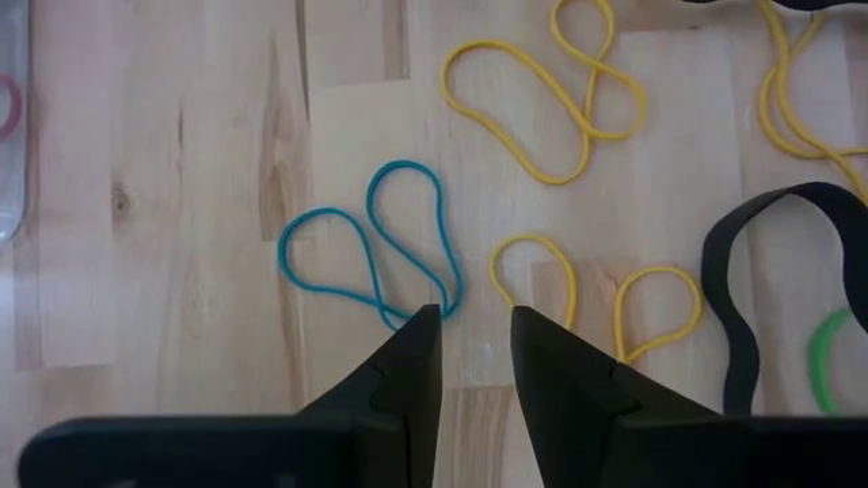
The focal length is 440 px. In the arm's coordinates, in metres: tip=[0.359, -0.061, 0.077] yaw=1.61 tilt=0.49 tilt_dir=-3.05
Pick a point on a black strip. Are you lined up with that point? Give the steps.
Black strip: at (838, 204)
Spot straight below the gripper: (468, 318)
Error right in the image ≈ 0.146 m
Error up in the image ≈ 0.044 m
Image right, in the arm's axes = (cos(yaw), sin(yaw)) = (cos(1.61), sin(1.61)) = (-0.039, 0.999)
Image up, in the arm's axes = (-sin(yaw), cos(yaw)) = (-0.999, -0.039)
Move = error right × image right + error up × image up = 0.146 × (-0.039, 0.999) + 0.044 × (-0.999, -0.039) = (-0.050, 0.144) m
Target = tip + move = (0.359, -0.061) + (-0.050, 0.144) = (0.309, 0.083) m
Distance to move = √((-0.050)² + 0.144²) = 0.152 m
Lined up (within 0.02 m)? 0.152 ≥ 0.02, so no
